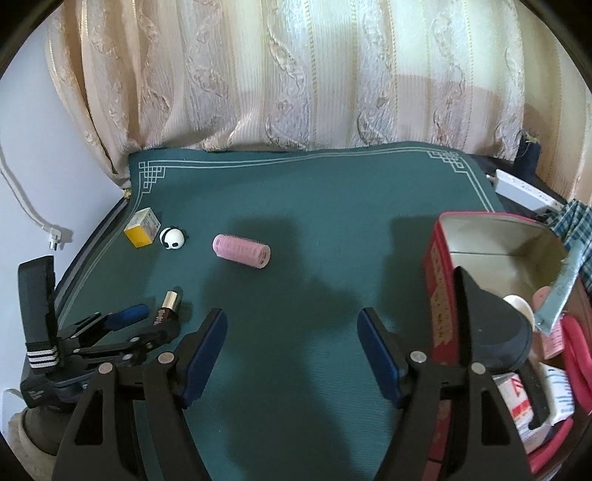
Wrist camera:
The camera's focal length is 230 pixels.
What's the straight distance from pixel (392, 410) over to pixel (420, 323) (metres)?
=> About 0.08 metres
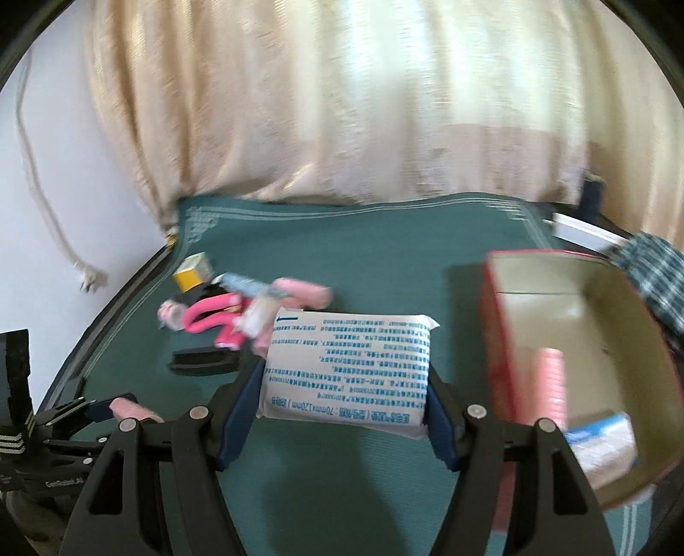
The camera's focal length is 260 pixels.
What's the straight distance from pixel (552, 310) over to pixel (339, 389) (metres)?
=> About 0.27 metres
